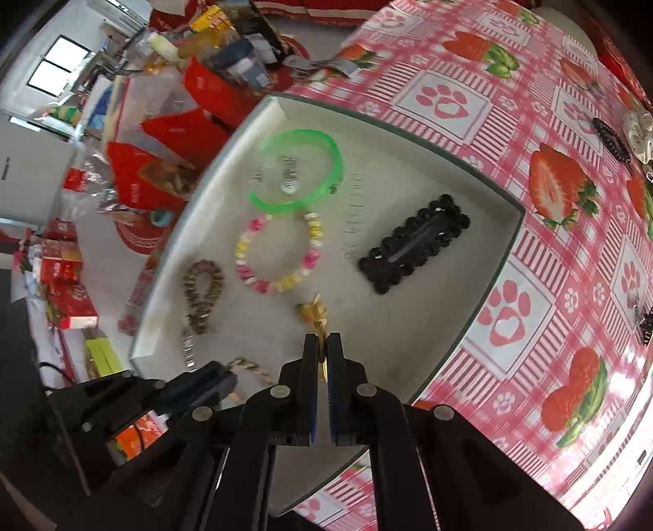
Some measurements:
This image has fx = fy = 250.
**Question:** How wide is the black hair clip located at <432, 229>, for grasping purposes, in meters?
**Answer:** About 0.028 m.

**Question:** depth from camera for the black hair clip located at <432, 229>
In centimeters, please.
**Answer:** 14.7 cm.

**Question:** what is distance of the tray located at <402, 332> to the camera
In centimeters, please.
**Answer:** Close to 15.5 cm.

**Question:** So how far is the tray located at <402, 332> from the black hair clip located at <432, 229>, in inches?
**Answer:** The distance is about 2.7 in.

